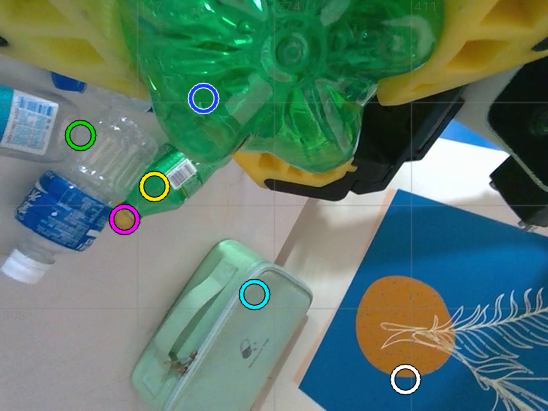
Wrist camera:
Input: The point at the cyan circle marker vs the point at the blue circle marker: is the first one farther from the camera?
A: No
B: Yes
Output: B
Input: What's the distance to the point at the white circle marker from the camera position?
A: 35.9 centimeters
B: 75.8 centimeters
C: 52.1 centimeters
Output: C
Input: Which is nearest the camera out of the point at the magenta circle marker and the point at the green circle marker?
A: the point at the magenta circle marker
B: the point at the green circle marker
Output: B
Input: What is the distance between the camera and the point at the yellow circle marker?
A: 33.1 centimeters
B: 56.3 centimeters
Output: A
